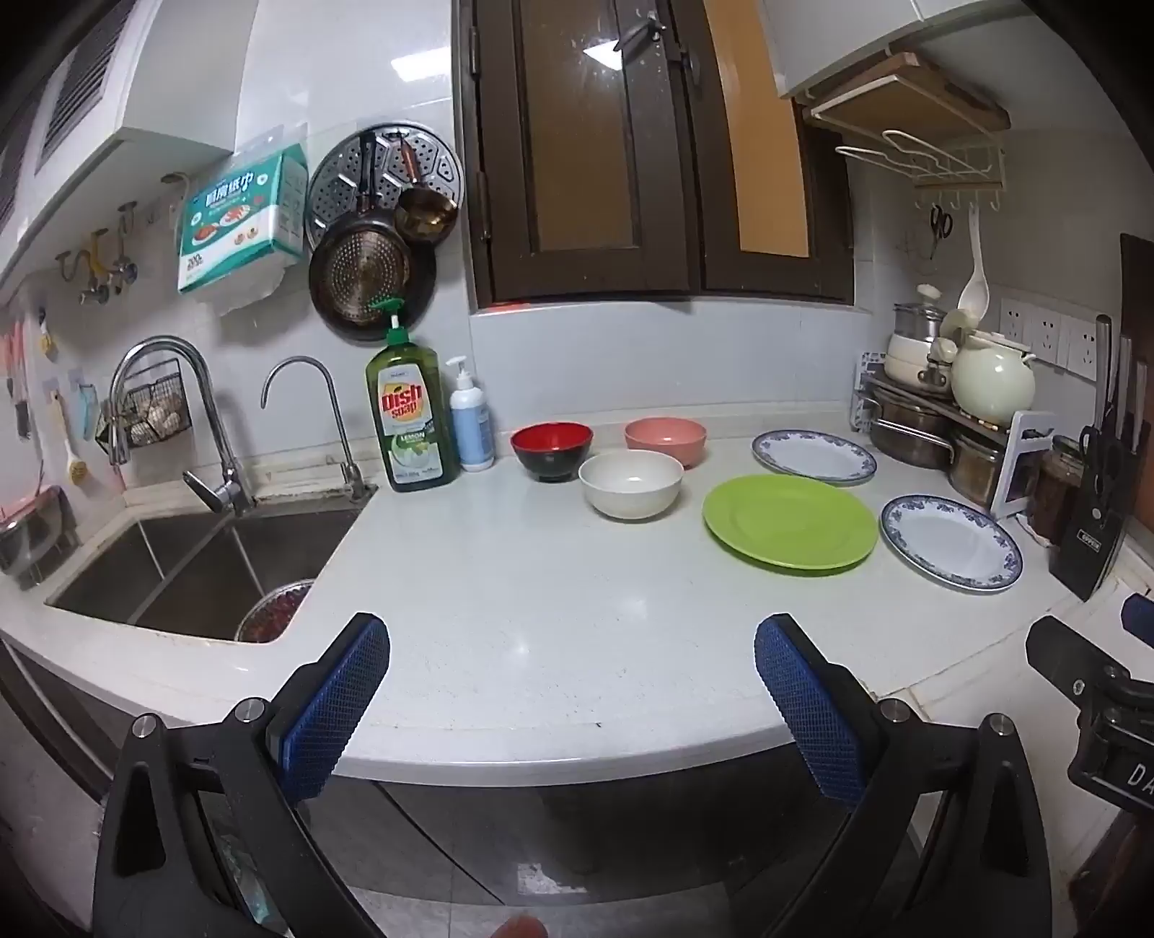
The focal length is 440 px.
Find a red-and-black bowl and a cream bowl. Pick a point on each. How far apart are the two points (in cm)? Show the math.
Red-and-black bowl: at (550, 451), depth: about 57.3 cm
Cream bowl: at (647, 470), depth: about 57.0 cm
Difference across the image: about 12.8 cm
Depth difference = 57.3 - 57.0 = 0.3 cm
Distance = sqrt(difference across the image^2 + depth difference^2) = sqrt(12.8^2 + 0.3^2) = 12.8 cm
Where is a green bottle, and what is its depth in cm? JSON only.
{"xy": [402, 379], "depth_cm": 56.3}
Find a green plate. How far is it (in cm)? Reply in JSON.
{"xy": [795, 522], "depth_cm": 47.1}
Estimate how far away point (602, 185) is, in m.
0.599
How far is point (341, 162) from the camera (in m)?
0.494
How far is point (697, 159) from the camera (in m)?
0.591
